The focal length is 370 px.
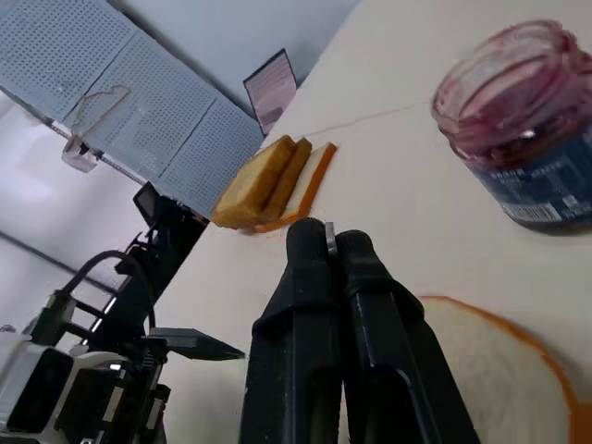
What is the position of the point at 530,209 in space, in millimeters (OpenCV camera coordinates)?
(108, -6, 163)

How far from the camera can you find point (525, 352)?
0.138 metres

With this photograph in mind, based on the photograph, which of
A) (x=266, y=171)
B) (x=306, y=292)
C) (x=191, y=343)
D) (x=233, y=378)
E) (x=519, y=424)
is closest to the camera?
(x=306, y=292)

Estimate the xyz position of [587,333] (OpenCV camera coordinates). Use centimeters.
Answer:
(11.4, 4.3, 13.9)

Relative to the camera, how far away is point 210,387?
339mm

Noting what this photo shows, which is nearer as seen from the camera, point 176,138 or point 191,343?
point 191,343

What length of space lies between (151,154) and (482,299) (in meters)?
1.449

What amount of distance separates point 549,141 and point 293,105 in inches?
24.44

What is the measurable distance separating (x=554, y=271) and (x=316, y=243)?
0.445 feet

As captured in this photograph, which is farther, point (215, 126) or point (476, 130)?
point (215, 126)

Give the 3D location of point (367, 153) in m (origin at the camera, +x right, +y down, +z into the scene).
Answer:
(0.077, -0.070, 0.367)

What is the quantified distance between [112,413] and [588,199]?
0.901 ft

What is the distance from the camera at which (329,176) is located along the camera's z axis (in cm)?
40.5

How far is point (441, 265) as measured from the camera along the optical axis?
21.3cm

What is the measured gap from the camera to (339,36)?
75.0cm

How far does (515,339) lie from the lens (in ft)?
0.471

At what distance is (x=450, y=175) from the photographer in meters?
0.253

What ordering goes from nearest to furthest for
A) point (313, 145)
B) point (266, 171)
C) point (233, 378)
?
1. point (233, 378)
2. point (266, 171)
3. point (313, 145)

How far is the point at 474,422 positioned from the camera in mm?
143

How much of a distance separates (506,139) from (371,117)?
28.4 cm

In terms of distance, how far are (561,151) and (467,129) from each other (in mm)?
35

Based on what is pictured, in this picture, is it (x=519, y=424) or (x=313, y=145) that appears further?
(x=313, y=145)

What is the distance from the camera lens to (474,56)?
0.529 ft
